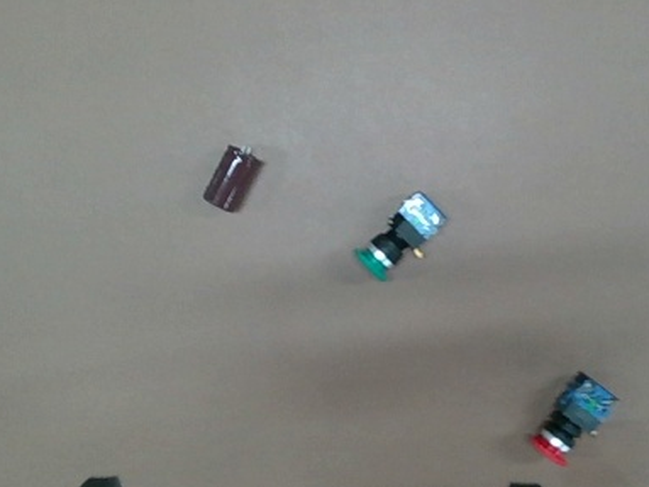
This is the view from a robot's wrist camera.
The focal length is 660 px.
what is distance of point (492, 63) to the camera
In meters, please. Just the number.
0.553

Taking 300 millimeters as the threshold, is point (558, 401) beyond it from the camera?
yes

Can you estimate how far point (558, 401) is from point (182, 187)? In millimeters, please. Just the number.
383

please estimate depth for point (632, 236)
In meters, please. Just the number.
0.557

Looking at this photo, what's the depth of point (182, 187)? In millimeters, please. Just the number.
586

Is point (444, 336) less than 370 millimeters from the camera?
no

